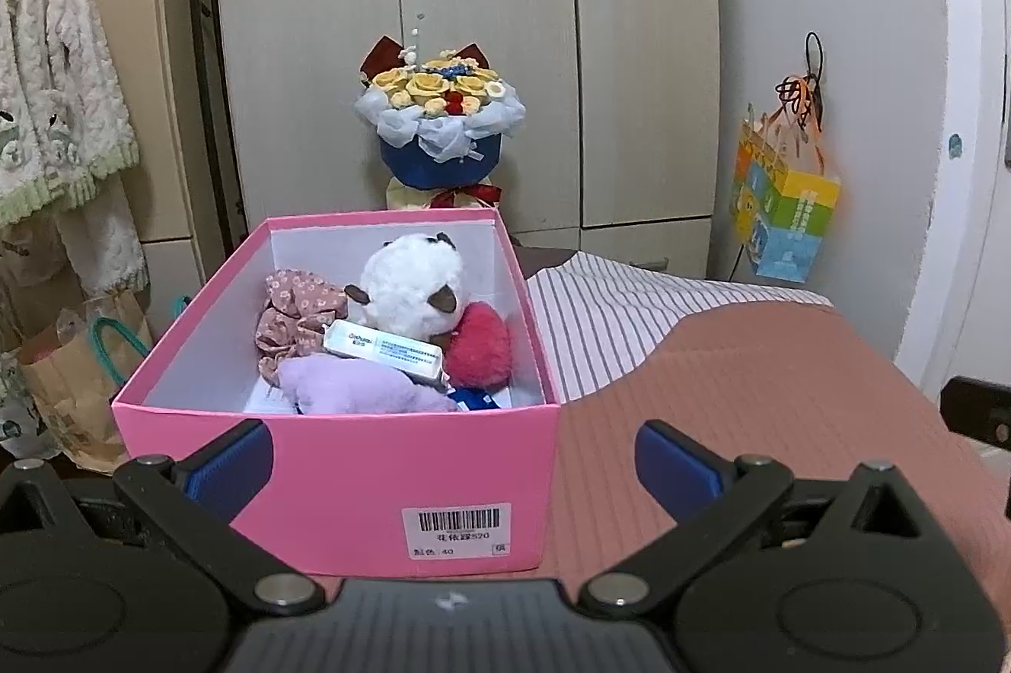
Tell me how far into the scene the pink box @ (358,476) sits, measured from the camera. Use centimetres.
23.3 centimetres
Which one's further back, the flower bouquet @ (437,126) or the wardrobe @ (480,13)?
the wardrobe
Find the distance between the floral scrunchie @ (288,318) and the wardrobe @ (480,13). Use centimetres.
81.3 centimetres
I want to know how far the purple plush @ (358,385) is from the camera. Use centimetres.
32.5 centimetres
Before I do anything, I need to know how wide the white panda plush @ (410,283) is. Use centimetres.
7.1 centimetres
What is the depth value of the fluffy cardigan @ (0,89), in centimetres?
68.8 centimetres
